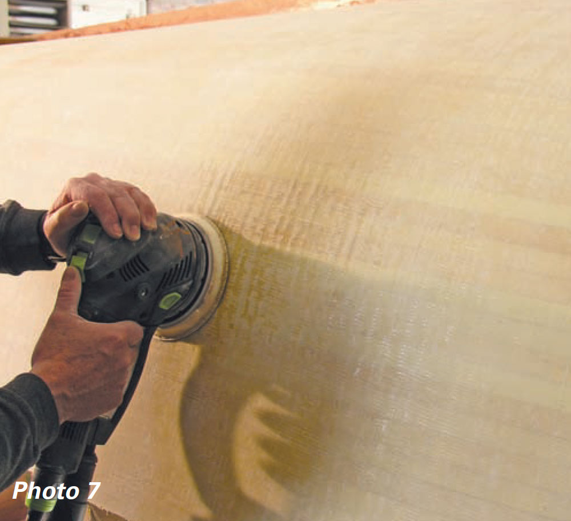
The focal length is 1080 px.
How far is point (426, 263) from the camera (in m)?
1.092
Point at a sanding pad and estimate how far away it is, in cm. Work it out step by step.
Position in the image: (209, 287)
Opposite edges: (187, 336), (217, 227)
Size in pixels = sqrt((217 - 187)**2 + (336 - 227)**2) = 113 px
Physical size ~ 12.5 cm
Distance from the camera = focal length * physical size / size in pixels = 1080 * 12.5 / 113 = 119.5 cm
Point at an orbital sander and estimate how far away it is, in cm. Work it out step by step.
Position in the image: (145, 298)
Opposite edges: (42, 519), (181, 215)
Size in pixels = sqrt((181 - 42)**2 + (519 - 215)**2) = 334 px
Physical size ~ 35.6 cm
Distance from the camera = focal length * physical size / size in pixels = 1080 * 35.6 / 334 = 115.1 cm
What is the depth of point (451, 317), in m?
1.070
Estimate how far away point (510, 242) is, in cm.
106.8
